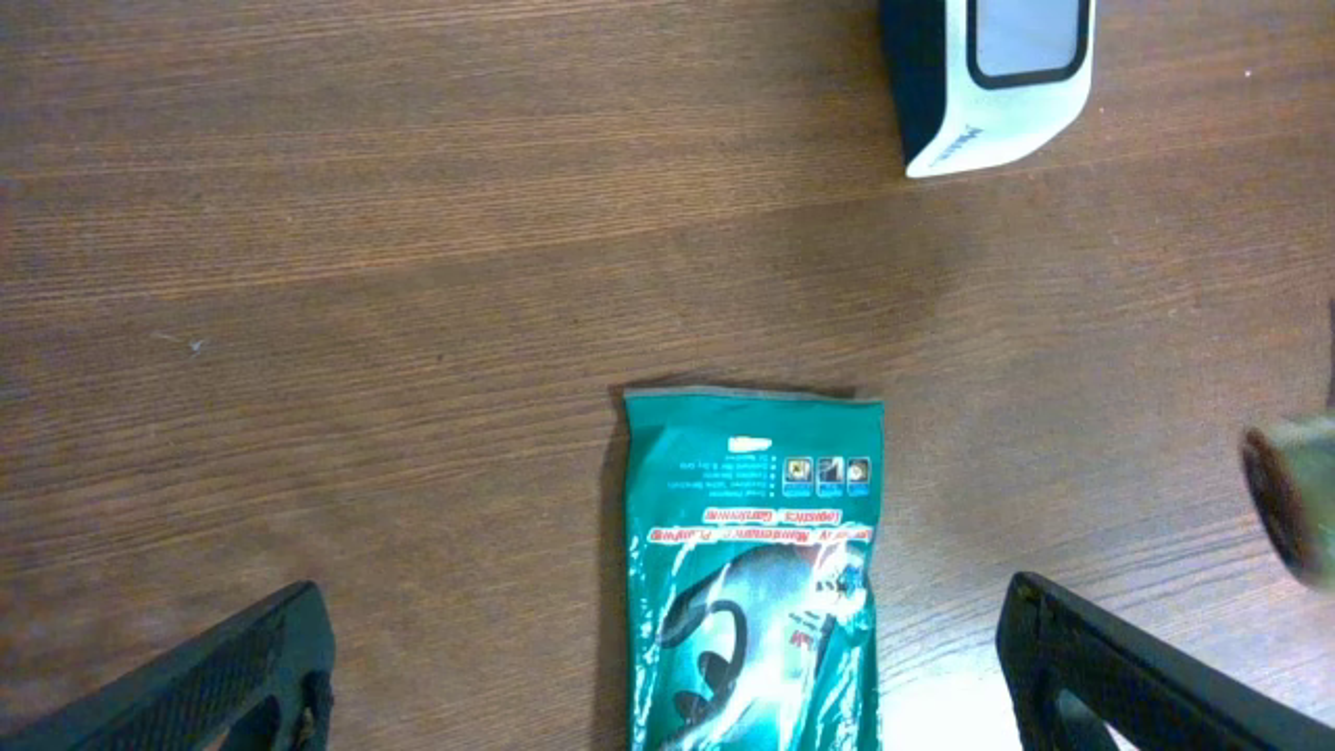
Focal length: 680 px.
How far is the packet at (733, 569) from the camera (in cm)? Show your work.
Physical size ≈ 12.4 cm
Endpoints: (628, 569), (866, 569)
Size in pixels = 866 - 628 = 238 px
Distance from the camera = focal length * physical size / size in pixels = 680 * 12.4 / 238 = 35.4 cm
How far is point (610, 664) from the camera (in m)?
0.335
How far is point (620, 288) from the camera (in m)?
0.349
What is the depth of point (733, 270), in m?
0.364
